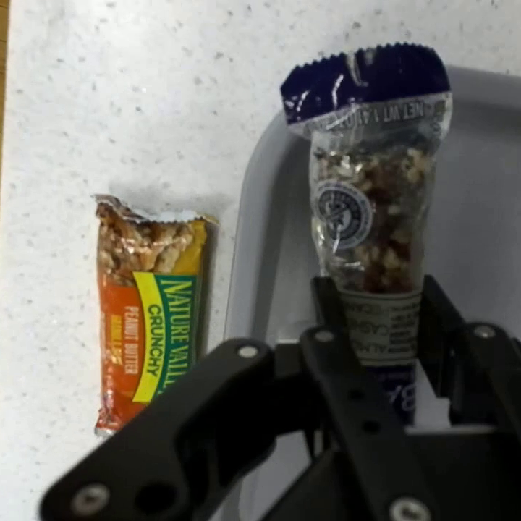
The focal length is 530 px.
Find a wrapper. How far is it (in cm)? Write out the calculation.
Position in the image: (153, 254)
Edges: (101, 314), (199, 314)
Apparent span = 199 - 101 = 98 px
Physical span ≈ 3.9 cm
Depth = focal length * physical span / apparent span = 530 * 3.9 / 98 = 21.1 cm
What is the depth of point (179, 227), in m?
0.207
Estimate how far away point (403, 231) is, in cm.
14.4
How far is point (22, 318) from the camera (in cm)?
24.3
